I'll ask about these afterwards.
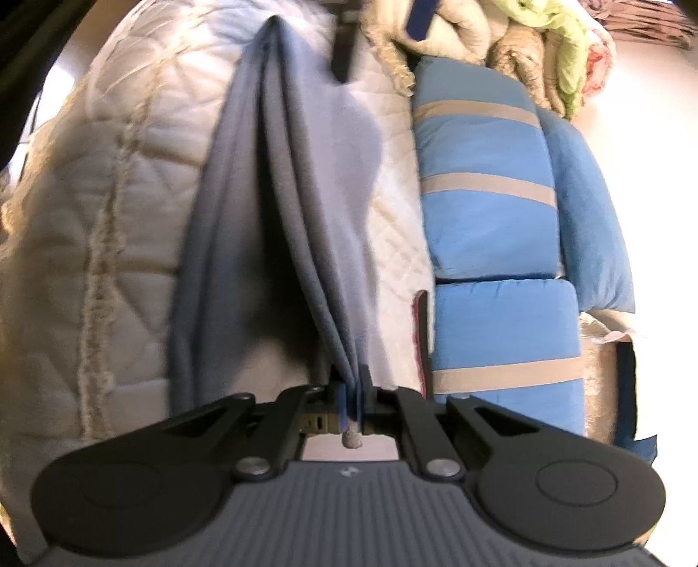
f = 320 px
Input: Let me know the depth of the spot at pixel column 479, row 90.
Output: 0.628 meters
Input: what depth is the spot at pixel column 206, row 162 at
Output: 0.146 meters
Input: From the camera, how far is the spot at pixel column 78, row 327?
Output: 0.094 meters
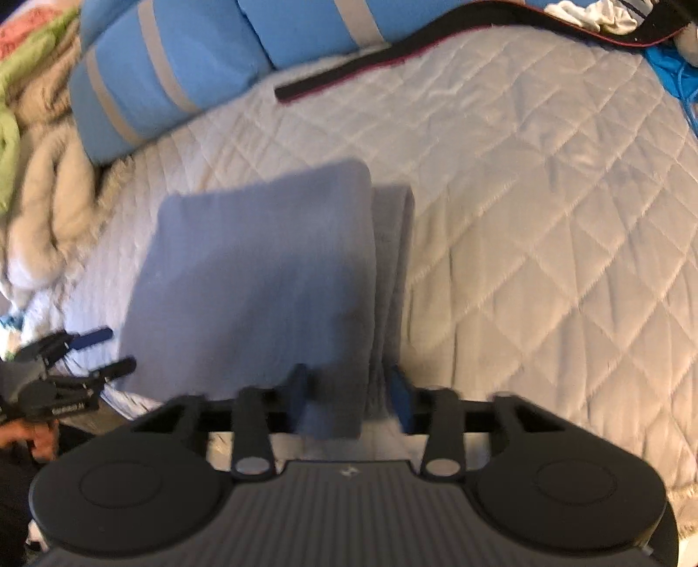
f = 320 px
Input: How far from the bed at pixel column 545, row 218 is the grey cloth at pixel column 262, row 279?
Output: 0.193 meters
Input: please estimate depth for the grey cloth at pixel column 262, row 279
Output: 0.201 meters
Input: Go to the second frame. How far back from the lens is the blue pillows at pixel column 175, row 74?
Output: 0.462 meters
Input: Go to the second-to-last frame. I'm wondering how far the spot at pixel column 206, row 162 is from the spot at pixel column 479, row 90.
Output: 0.756 meters
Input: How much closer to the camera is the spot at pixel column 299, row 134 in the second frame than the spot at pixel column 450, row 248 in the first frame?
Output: 0.231 meters
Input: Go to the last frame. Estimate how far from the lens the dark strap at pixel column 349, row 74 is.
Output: 0.371 meters
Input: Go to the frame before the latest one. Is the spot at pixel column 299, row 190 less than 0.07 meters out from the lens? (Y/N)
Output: N
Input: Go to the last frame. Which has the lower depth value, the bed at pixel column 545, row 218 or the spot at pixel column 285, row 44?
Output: The bed at pixel column 545, row 218
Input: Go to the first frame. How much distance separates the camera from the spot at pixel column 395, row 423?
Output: 0.088 meters
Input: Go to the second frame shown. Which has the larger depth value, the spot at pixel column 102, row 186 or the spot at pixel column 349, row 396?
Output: The spot at pixel column 102, row 186
